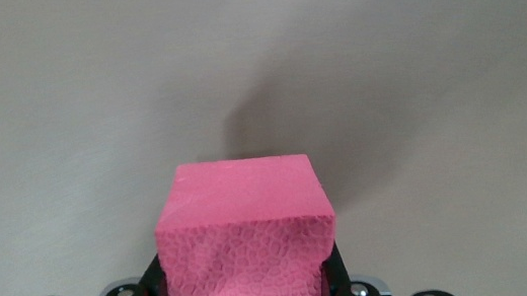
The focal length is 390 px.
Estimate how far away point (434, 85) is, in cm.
20.3
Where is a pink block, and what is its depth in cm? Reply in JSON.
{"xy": [245, 231], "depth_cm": 12.5}
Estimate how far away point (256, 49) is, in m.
0.198
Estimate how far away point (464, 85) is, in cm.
20.3
